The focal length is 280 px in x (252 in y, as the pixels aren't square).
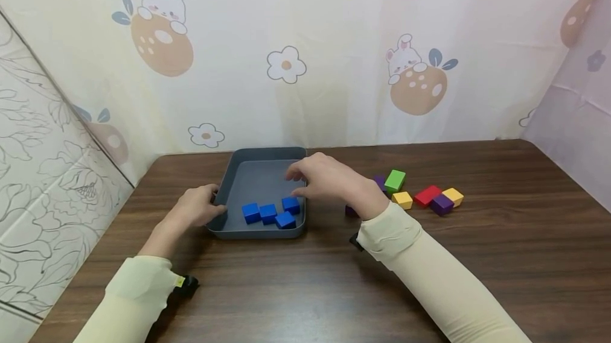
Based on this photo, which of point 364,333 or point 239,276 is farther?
point 239,276

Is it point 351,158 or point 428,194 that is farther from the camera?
point 351,158

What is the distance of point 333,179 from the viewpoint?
1.362 feet

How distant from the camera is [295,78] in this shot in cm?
62.1

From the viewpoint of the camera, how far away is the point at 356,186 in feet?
1.33

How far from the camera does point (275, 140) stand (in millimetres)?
745

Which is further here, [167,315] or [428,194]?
[428,194]

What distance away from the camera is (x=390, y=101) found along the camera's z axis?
0.68m

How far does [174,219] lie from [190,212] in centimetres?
2.7

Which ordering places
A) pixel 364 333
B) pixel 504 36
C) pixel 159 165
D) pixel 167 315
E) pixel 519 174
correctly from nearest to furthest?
pixel 364 333
pixel 167 315
pixel 504 36
pixel 519 174
pixel 159 165

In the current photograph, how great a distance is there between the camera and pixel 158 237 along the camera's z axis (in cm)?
44.5

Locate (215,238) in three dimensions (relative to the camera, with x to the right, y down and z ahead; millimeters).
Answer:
(-175, 145, 561)

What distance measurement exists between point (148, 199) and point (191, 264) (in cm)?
24.2

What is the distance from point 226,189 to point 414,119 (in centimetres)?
49.4

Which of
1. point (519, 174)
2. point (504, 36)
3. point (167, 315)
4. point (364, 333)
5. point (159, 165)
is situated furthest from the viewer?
point (159, 165)

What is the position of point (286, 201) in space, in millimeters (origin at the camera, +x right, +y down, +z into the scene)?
(-38, 67, 575)

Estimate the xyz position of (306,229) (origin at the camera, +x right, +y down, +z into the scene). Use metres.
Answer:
(0.002, 0.125, 0.555)

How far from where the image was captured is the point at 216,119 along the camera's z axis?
27.40 inches

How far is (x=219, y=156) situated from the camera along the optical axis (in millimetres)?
763

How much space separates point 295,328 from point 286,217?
7.85 inches

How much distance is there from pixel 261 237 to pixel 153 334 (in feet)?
0.72

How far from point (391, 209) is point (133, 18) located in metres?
0.60

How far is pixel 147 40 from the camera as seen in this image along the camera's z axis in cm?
55.4
